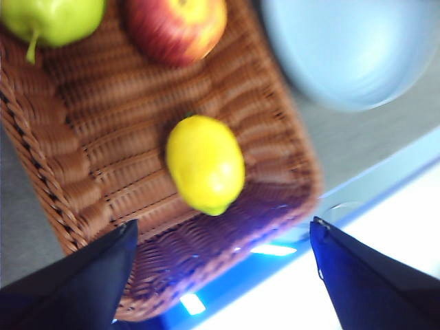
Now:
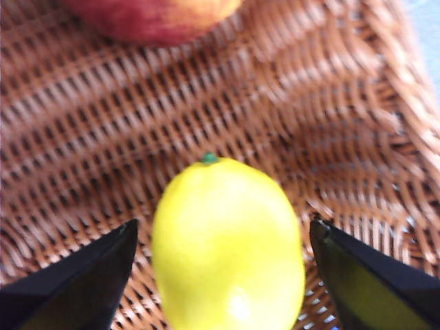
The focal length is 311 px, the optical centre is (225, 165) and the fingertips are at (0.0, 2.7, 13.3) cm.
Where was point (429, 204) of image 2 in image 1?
[292, 141]
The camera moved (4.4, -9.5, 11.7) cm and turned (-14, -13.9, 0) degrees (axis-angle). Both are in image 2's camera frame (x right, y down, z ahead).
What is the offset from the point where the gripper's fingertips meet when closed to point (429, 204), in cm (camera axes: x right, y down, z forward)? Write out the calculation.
In image 1: (292, 141)
Lens distortion: small
Corrected for the turn = (292, 141) rotated by (14, 13.9, 0) degrees = (384, 55)
Shift in y = 55 - 204 = -149 px
Pixels from centre = 55 - 165 = -110 px
Depth = (focal length × move down - pixels from centre × move ahead) / shift = (311 × (-9.5) - (-110) × 11.7) / (-149) = (-2954.5 - (-1287)) / (-149) = -1667.5 / (-149) = 11.2 cm
Right of the camera = (x - centre x) × depth / focal length = (429 - 225) × 11.2 / 311 = 7.3 cm
Down from the camera = (y - centre y) × depth / focal length = (204 - 165) × 11.2 / 311 = 1.4 cm
Offset = (right, down, depth) - fingertips = (7.3, 1.4, 11.2) - (0.0, 2.7, 13.3) = (7.3, -1.3, -2.1) cm
Between the fingers? no
